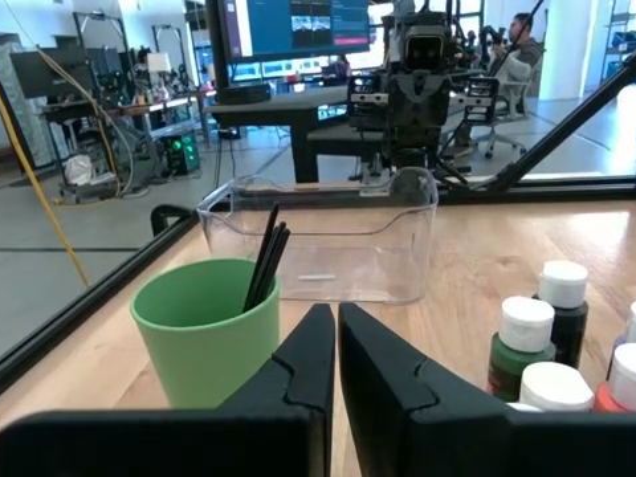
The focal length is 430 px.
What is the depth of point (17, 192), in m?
4.900
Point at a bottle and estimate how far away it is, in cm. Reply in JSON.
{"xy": [521, 346], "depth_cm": 23.7}
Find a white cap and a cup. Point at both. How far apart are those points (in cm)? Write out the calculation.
White cap: pixel (528, 313), depth ≈ 23.5 cm
Cup: pixel (212, 342), depth ≈ 21.4 cm
Offset across the image ≈ 17.0 cm
Depth offset = 23.5 − 21.4 = 2.1 cm
Distance = √(offset across the image² + depth offset²) = √(17.0² + 2.1²) = 17.1 cm
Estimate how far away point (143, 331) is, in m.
0.220
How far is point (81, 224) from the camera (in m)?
3.623
